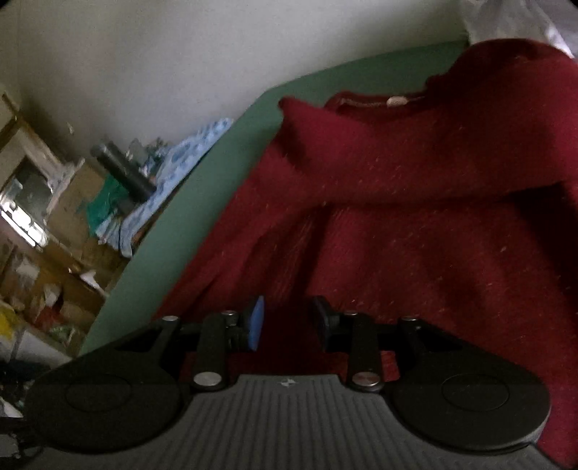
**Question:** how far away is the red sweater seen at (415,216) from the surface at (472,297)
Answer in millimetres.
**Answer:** 74 millimetres

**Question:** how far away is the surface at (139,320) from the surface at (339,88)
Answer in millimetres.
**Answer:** 478 millimetres

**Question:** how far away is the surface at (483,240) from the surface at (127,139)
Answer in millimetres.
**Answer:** 1393 millimetres

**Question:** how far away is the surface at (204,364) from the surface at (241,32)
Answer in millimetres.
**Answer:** 709 millimetres

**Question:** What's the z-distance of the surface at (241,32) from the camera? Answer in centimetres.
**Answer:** 51.3 centimetres

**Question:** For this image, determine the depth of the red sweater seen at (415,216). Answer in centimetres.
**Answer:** 17.5 centimetres

